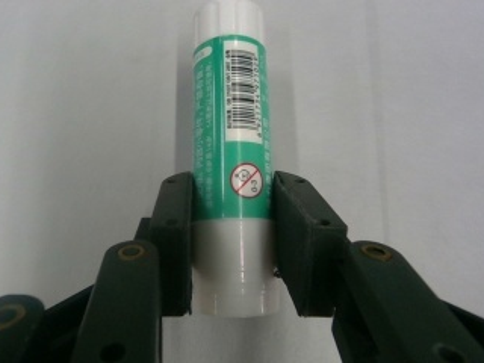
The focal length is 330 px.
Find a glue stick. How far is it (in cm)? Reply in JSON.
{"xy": [233, 286], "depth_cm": 8.2}
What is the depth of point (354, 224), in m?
0.126
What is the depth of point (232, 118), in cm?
8.7
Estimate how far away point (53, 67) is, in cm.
14.0
